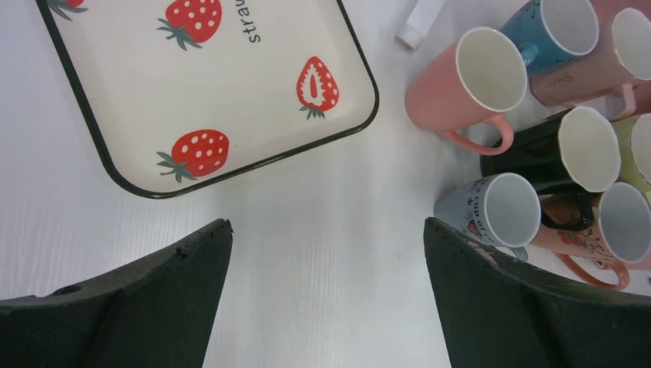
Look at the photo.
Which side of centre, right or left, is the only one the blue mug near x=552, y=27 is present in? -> right
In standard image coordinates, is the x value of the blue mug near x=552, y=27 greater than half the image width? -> yes
